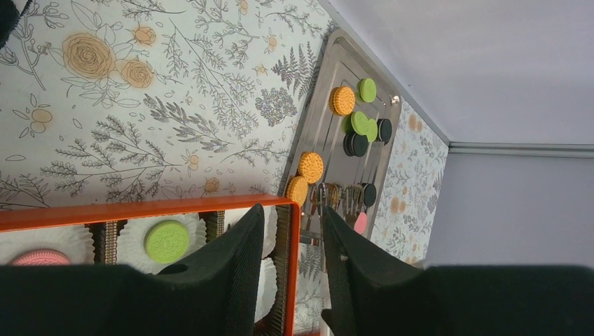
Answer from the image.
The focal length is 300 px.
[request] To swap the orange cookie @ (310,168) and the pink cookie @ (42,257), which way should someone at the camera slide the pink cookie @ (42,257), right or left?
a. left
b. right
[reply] b
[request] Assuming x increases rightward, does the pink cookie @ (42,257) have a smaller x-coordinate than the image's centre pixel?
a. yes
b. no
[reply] a
